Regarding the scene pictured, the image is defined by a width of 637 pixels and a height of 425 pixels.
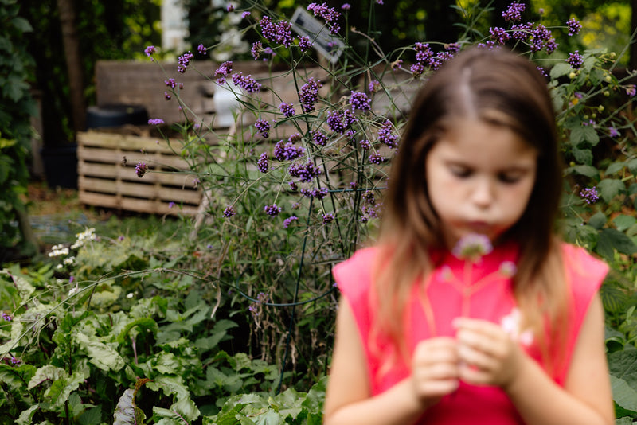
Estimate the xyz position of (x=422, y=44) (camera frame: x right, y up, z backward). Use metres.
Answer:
(0.35, 0.56, -2.13)

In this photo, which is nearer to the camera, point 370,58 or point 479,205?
point 479,205

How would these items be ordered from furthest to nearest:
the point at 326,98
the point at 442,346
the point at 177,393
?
the point at 326,98 > the point at 177,393 > the point at 442,346

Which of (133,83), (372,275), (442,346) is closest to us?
(442,346)

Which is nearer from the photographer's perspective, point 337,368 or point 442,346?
point 442,346

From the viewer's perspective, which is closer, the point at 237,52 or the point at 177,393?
the point at 177,393

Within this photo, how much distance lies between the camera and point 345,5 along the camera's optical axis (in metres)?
2.36

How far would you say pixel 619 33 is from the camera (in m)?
13.0

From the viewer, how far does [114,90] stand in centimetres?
786

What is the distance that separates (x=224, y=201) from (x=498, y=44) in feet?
4.13

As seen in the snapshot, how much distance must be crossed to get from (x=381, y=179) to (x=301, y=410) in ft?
2.72

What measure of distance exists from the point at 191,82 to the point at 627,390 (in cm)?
583

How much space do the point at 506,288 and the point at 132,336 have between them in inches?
63.9

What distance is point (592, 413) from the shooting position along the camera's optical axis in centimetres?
101

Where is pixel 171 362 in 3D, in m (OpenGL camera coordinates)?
(-0.49, -0.50, -2.13)

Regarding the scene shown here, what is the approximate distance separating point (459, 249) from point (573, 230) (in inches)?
62.3

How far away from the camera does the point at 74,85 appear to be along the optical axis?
8.34 m

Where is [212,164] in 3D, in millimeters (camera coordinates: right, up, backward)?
(-439, 199, -2639)

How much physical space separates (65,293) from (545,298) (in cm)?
241

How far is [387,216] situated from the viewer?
112cm

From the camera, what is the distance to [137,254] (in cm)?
287

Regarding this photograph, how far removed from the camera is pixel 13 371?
6.97 ft

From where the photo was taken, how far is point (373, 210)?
2096 mm
